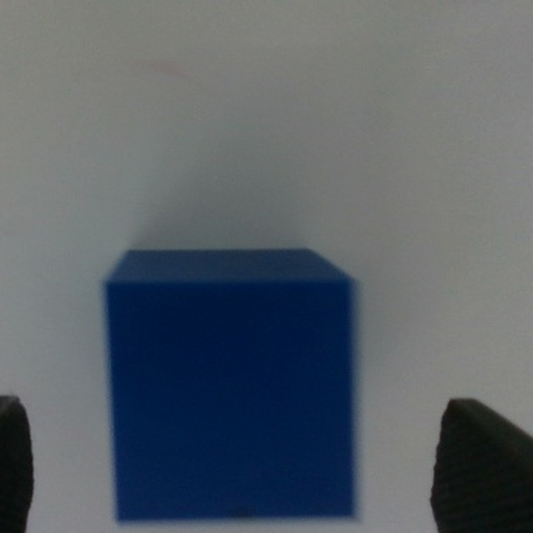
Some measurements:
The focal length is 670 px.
Along the gripper's pointing direction, the small solid deep-blue cube @ (231, 317) lies ahead of the fingertips by 1.7 centimetres.
From the hand camera's perspective, the small solid deep-blue cube @ (231, 317) is offset from the gripper centerline by 1.8 centimetres up.
